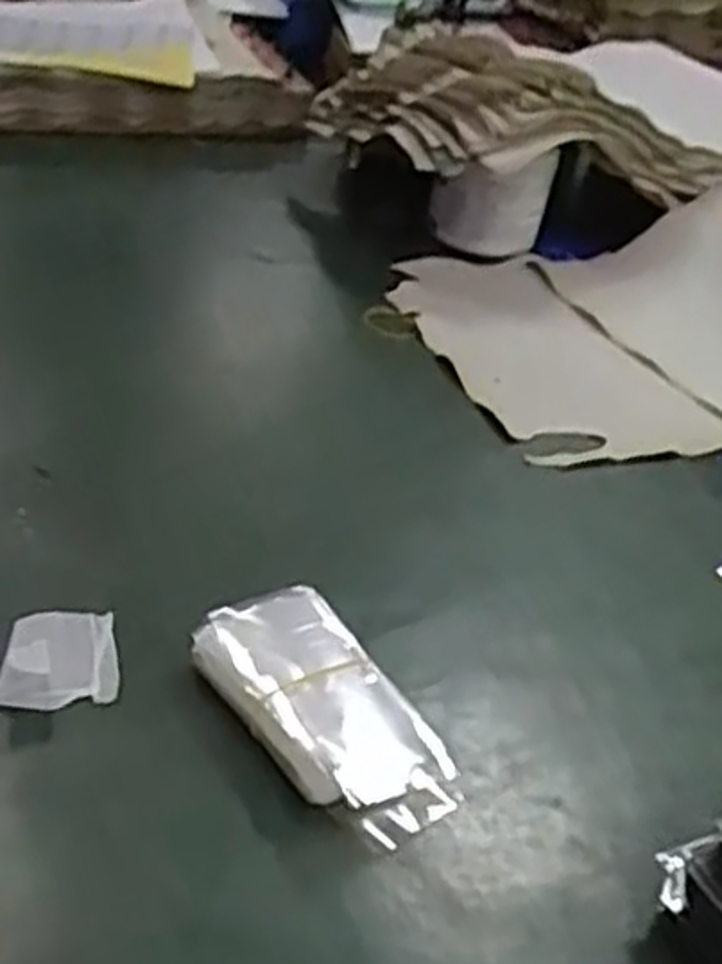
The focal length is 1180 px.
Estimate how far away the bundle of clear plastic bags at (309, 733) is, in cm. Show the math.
Edges: (234, 604), (423, 829)
Actual size ~ 13.3 cm
Apparent size = sqrt((423 - 234)**2 + (829 - 604)**2) = 294 px
Distance from the camera = focal length * actual size / apparent size = 1180 * 13.3 / 294 = 53.4 cm
